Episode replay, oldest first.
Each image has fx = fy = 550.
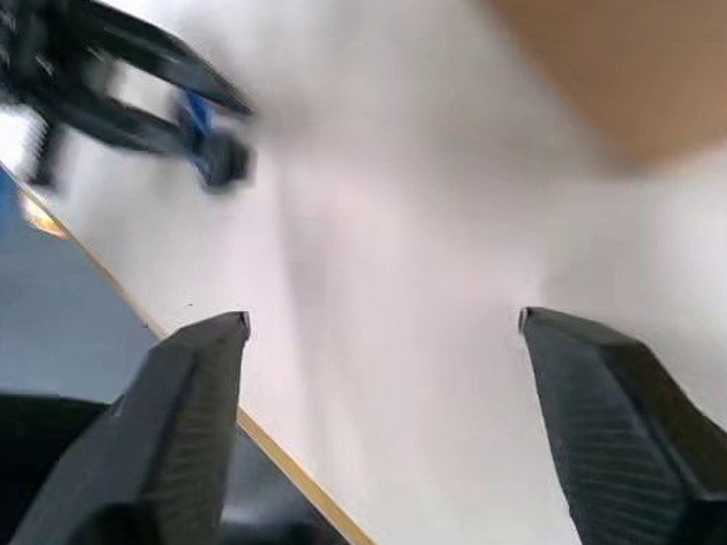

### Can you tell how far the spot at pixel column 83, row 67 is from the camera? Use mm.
199

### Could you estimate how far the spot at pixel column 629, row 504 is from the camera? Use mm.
65

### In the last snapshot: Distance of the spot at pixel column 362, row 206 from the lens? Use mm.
158

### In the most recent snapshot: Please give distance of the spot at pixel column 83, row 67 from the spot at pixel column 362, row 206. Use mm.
124

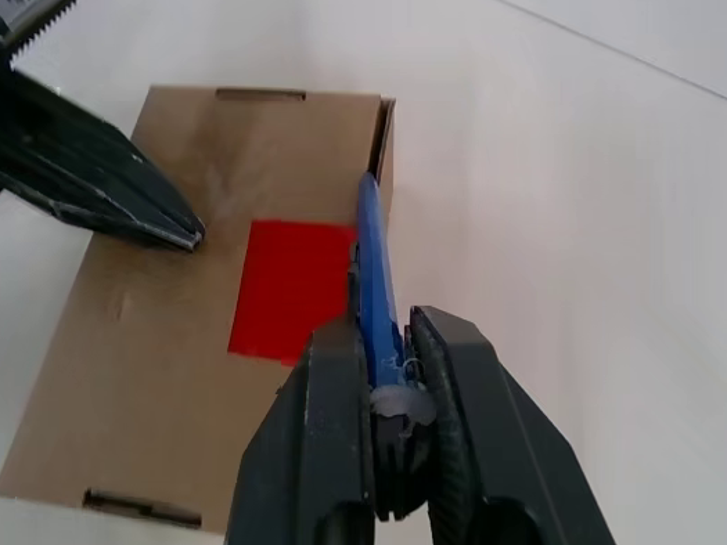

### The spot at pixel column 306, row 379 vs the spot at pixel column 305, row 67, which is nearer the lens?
spot at pixel column 306, row 379

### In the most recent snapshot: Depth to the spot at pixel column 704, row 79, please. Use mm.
255

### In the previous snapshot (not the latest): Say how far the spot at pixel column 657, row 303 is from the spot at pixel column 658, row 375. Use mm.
36

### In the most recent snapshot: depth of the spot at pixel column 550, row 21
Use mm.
283

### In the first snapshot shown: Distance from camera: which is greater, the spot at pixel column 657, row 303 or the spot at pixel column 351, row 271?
spot at pixel column 351, row 271

